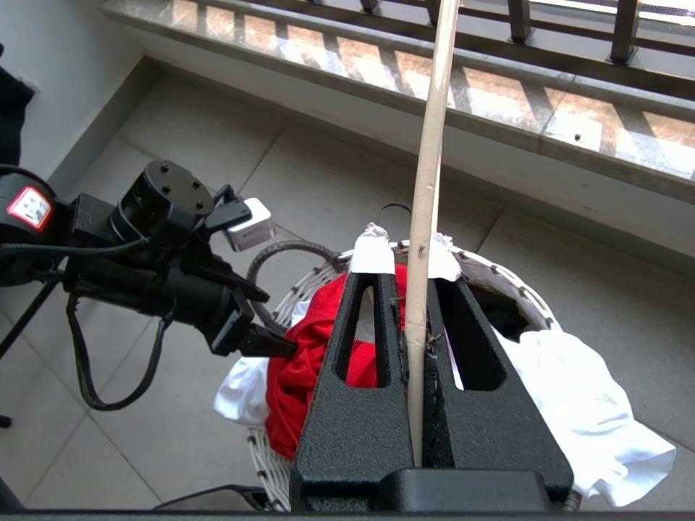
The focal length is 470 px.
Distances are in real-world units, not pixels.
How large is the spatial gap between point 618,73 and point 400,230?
491mm

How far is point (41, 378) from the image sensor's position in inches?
47.31

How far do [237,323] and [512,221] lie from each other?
0.603m

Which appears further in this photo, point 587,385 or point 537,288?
point 537,288

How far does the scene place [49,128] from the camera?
4.328 ft

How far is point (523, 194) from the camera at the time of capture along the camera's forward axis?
29.71 inches

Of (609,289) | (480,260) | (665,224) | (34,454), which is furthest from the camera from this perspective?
(34,454)

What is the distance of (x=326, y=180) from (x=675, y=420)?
2.502 ft

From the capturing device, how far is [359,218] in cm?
97.7

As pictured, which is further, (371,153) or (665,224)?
(371,153)

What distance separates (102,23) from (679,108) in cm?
137.4

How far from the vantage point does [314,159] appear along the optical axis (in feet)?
3.545

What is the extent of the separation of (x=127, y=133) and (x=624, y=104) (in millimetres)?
1351

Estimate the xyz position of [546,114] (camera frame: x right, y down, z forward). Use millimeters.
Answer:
(245, -180, 570)

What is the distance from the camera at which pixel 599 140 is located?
0.532 meters

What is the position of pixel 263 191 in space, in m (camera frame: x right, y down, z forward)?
(-0.198, -0.164, 1.120)

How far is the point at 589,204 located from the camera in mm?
654

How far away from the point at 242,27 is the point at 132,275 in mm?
754

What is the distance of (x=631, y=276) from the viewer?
716 millimetres

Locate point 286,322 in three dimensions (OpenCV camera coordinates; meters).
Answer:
(-0.076, 0.077, 0.594)

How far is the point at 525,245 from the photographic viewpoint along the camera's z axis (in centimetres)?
80.7

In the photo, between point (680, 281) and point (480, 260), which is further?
point (680, 281)

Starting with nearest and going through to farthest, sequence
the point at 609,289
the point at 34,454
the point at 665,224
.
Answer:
1. the point at 665,224
2. the point at 609,289
3. the point at 34,454
